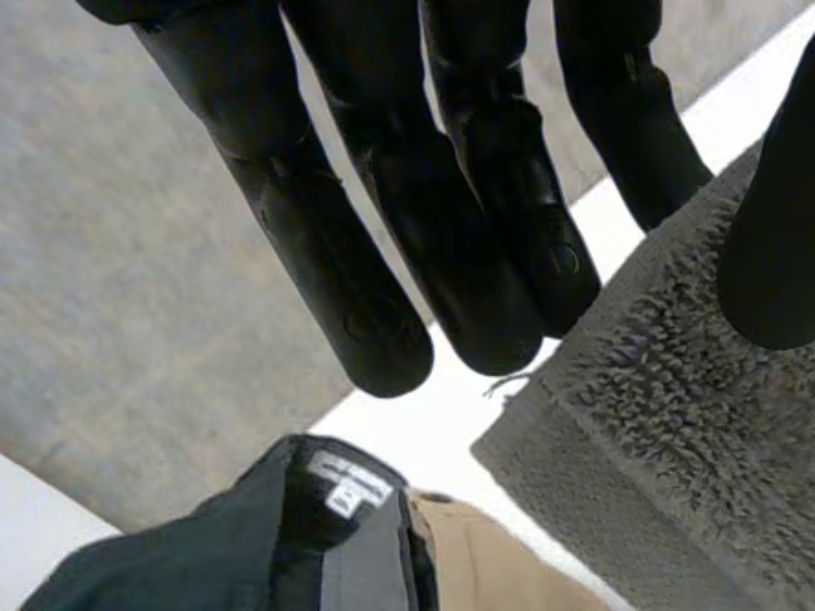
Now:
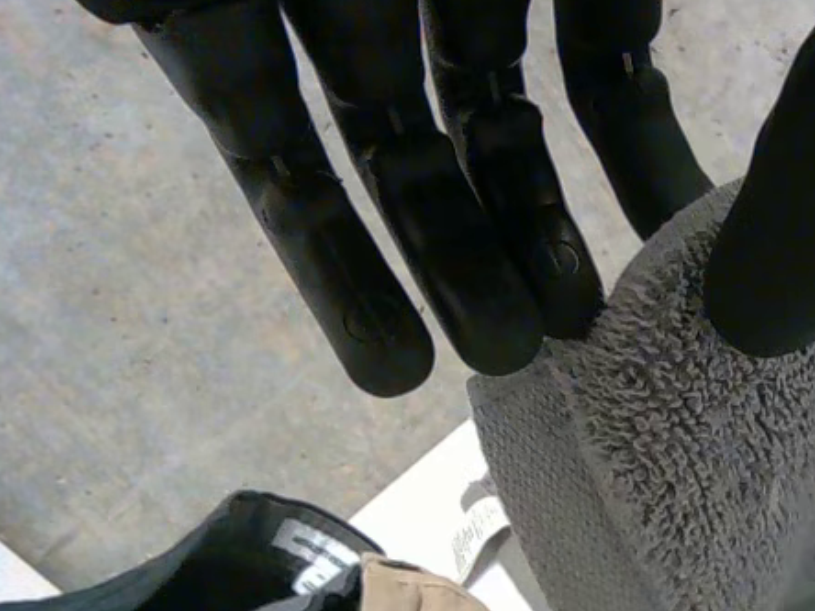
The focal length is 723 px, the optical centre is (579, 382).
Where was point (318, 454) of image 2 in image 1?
[288, 365]
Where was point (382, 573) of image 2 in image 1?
[430, 507]
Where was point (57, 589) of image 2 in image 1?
[54, 491]
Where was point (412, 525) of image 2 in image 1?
[391, 435]
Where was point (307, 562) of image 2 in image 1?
[334, 483]
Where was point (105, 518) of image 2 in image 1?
[92, 427]
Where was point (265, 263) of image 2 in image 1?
[233, 192]
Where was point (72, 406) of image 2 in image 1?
[52, 327]
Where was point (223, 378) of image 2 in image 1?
[197, 300]
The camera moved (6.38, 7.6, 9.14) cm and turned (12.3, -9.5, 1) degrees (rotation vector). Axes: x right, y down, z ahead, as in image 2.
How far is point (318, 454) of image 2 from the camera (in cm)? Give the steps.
In image 1: (288, 365)
Lens distortion: small
Without the rotation = (288, 365) rotated by (-12.3, 9.5, -1) degrees = (417, 523)
Shift in x = 417 - 318 = 99 px
Pixels from centre = 417 - 579 = -162 px
Depth = (focal length · move right - pixels from centre · move ahead) / shift = (723 · 6.38 - (-162) · 9.14) / 99 = (4612.74 - (-1480.68)) / 99 = 6093.42 / 99 = 61.5 cm
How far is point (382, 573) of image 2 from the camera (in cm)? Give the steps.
In image 1: (430, 507)
Lens distortion: small
Without the rotation = (430, 507) rotated by (-12.3, 9.5, -1) degrees = (551, 673)
Shift in x = 551 - 382 = 169 px
Pixels from centre = 551 - 579 = -28 px
Depth = (focal length · move right - pixels from centre · move ahead) / shift = (723 · 6.38 - (-28) · 9.14) / 169 = (4612.74 - (-255.92)) / 169 = 4868.66 / 169 = 28.8 cm
